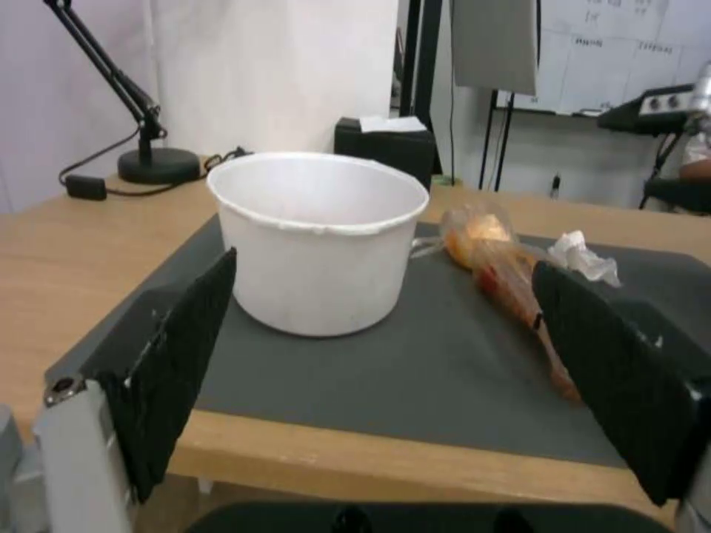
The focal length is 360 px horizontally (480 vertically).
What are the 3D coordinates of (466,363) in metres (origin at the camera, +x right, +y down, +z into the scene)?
(0.099, 0.065, 0.320)

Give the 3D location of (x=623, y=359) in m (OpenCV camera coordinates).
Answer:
(0.061, 0.016, 0.081)

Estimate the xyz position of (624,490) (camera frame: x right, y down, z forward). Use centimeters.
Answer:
(17.5, 11.0, 23.1)

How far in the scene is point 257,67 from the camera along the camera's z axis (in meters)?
0.80

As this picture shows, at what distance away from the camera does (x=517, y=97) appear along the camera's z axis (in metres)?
2.59

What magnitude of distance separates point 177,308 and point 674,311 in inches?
21.53

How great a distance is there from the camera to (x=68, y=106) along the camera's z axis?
0.81m

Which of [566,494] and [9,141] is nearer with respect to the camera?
[566,494]

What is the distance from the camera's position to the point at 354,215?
464mm

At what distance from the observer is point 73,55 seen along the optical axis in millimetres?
782

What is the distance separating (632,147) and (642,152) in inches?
3.61

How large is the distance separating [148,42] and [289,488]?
32.55 inches

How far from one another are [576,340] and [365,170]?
38.5 cm

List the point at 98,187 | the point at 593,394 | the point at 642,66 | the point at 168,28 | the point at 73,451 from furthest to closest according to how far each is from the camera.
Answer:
the point at 642,66
the point at 168,28
the point at 98,187
the point at 593,394
the point at 73,451

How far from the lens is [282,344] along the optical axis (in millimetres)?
319

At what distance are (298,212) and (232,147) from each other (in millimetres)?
472

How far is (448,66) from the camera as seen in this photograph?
2687 millimetres

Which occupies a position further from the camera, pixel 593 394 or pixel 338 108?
pixel 338 108

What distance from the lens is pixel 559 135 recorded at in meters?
2.83

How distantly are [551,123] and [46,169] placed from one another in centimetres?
308.3

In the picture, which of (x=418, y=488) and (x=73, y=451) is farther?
(x=418, y=488)

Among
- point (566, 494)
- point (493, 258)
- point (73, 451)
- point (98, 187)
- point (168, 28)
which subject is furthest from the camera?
point (168, 28)

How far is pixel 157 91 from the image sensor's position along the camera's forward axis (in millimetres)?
824
